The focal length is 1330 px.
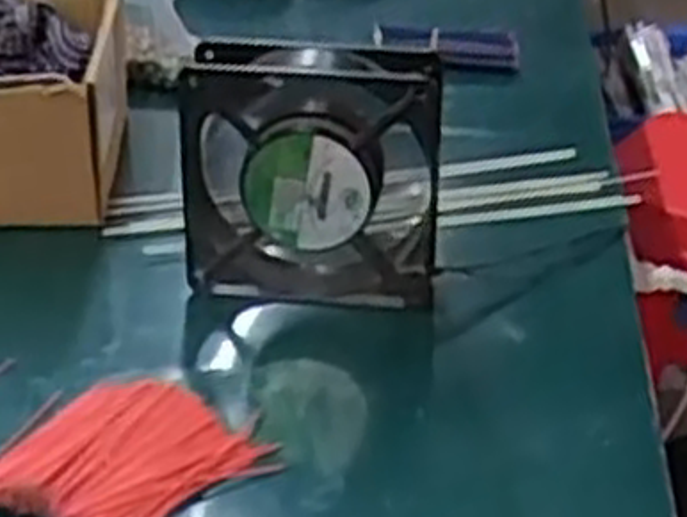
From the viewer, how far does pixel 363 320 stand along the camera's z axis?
0.64 metres

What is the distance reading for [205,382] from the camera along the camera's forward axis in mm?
586

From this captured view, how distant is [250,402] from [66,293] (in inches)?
5.01

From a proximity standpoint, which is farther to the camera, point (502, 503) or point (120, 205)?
point (120, 205)

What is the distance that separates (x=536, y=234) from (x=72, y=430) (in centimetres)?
29.3

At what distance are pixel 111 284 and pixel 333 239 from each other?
11.5 cm

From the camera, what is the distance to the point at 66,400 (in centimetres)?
56.8

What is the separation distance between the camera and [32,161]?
69.4 centimetres

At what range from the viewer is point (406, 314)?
0.64 metres

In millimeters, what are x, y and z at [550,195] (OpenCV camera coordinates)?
(117, -36, 757)

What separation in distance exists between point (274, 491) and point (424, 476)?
59 millimetres

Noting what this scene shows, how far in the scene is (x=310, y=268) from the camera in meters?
0.65

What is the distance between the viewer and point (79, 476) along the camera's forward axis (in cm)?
50.4

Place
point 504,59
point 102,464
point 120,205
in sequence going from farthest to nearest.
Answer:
1. point 504,59
2. point 120,205
3. point 102,464

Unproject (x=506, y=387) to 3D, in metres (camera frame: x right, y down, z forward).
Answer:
(0.071, 0.056, 0.589)

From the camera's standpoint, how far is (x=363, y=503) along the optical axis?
517 millimetres

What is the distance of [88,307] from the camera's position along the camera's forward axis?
0.63 metres

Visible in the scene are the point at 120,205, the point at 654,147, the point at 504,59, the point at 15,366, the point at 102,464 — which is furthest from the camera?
the point at 654,147

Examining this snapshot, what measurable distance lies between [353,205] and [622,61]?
1571 mm

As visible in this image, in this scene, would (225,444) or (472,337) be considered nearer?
(225,444)

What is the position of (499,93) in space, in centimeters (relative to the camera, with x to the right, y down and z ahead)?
(10.4, -11.0, 88.3)

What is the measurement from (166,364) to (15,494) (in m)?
0.12

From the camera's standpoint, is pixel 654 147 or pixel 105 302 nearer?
pixel 105 302
